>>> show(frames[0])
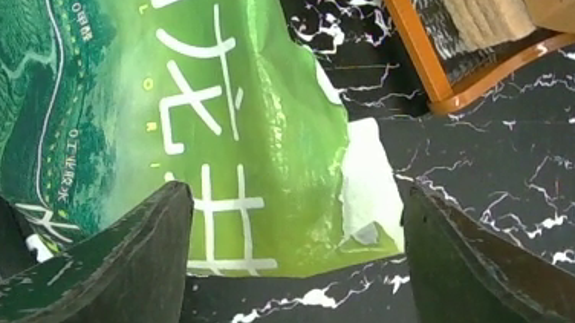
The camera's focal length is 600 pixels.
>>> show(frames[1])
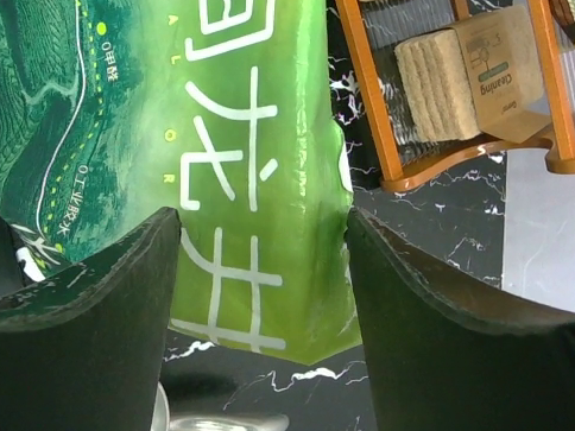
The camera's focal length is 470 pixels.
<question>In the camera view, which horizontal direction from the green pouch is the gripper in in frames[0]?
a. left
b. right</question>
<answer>b</answer>
